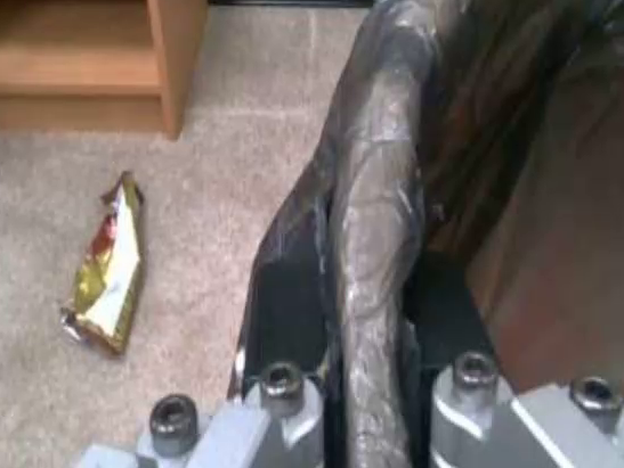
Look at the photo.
The distance from the camera to the yellow snack wrapper located at (110, 272) comes out to 0.644 m.
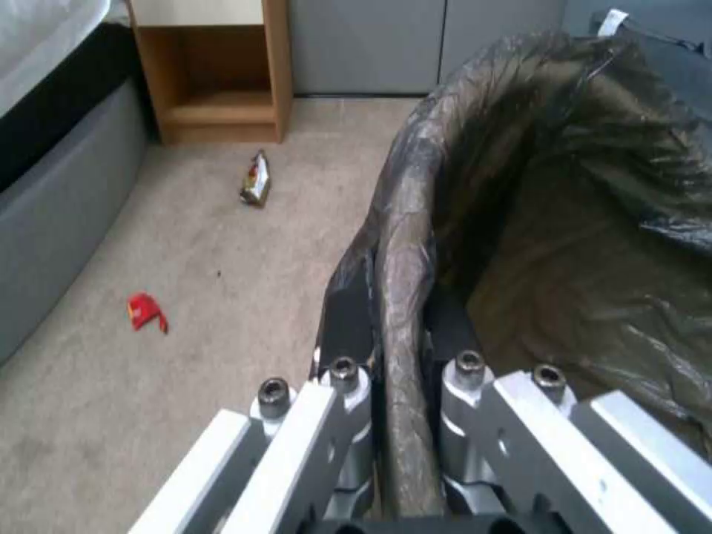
The distance from the camera to the red scrap located at (146, 311) comes out to 0.746 m.
